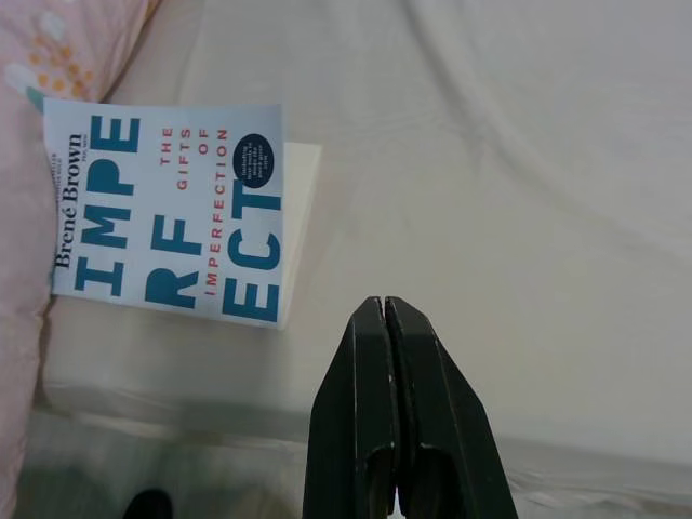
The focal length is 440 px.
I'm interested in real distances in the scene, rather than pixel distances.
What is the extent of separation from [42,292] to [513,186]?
14.16 inches

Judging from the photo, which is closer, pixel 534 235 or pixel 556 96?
pixel 534 235

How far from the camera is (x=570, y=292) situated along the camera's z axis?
0.307 meters

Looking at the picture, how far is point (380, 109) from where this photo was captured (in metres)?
0.372

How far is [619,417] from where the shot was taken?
0.282 m

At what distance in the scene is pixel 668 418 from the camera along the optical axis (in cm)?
28.1

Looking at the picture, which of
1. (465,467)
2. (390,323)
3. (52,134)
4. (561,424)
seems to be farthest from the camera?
(52,134)

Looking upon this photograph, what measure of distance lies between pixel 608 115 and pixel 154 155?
1.219 feet

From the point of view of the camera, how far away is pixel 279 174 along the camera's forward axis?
11.25 inches

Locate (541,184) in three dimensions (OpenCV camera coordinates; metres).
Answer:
(0.154, -0.056, 0.338)

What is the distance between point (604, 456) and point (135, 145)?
39.2 cm

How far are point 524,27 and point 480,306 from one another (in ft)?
0.933

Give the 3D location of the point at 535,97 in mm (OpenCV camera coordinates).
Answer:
(166, -137, 374)

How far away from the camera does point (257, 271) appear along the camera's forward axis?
0.970 ft

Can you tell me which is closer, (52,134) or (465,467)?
(465,467)

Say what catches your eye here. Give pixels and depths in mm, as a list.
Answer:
- book [173,211]: 316 mm

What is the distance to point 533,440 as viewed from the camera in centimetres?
28.5

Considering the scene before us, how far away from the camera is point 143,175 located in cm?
32.2
